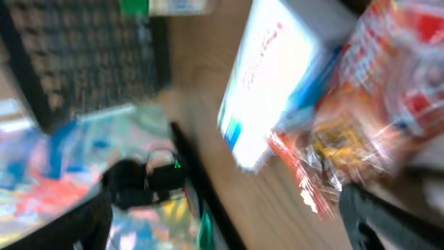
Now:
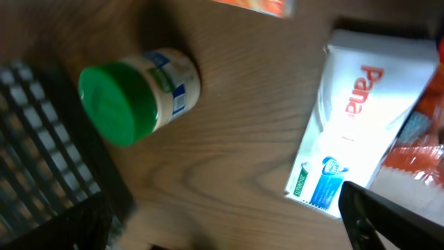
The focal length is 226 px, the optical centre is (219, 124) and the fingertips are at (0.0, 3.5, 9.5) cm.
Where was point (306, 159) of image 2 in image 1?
[227, 97]
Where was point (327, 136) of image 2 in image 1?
[237, 83]
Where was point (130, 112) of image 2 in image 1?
out of view
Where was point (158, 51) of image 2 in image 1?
out of view
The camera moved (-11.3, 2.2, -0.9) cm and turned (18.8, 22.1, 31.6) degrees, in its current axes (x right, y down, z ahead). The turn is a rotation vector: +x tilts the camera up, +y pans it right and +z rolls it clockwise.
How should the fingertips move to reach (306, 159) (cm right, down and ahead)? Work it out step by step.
Match in image 1: (227, 97)
Lens distortion: small
Corrected for the turn = (227, 97) rotated by (-18.8, -22.1, -31.6) degrees = (144, 195)
Disparity in x = 144 - 306 = -162 px
Pixels from centre = 144 - 219 = -75 px
Depth = (focal length × move right - pixels from centre × move ahead) / disparity = (226 × (-11.3) - (-75) × (-0.9)) / (-162) = (-2553.8 - 67.5) / (-162) = -2621.3 / (-162) = 16.2 cm
Right of the camera = (x - centre x) × depth / focal length = (306 - 219) × 16.2 / 226 = 6.2 cm
Down from the camera = (y - centre y) × depth / focal length = (159 - 124) × 16.2 / 226 = 2.5 cm
Offset = (right, down, depth) - fingertips = (6.2, 2.5, 16.2) - (0.0, 3.5, 9.5) = (6.2, -1.0, 6.7) cm
Between the fingers? no
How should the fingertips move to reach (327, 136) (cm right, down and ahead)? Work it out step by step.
Match in image 1: (237, 83)
Lens distortion: small
Corrected for the turn = (237, 83) rotated by (-18.8, -22.1, -31.6) degrees = (147, 176)
Disparity in x = 147 - 327 = -180 px
Pixels from centre = 147 - 219 = -72 px
Depth = (focal length × move right - pixels from centre × move ahead) / disparity = (226 × (-11.3) - (-72) × (-0.9)) / (-180) = (-2553.8 - 64.8) / (-180) = -2618.6 / (-180) = 14.5 cm
Right of the camera = (x - centre x) × depth / focal length = (327 - 219) × 14.5 / 226 = 6.9 cm
Down from the camera = (y - centre y) × depth / focal length = (136 - 124) × 14.5 / 226 = 0.8 cm
Offset = (right, down, depth) - fingertips = (6.9, 0.8, 14.5) - (0.0, 3.5, 9.5) = (6.9, -2.7, 5.0) cm
Between the fingers? no
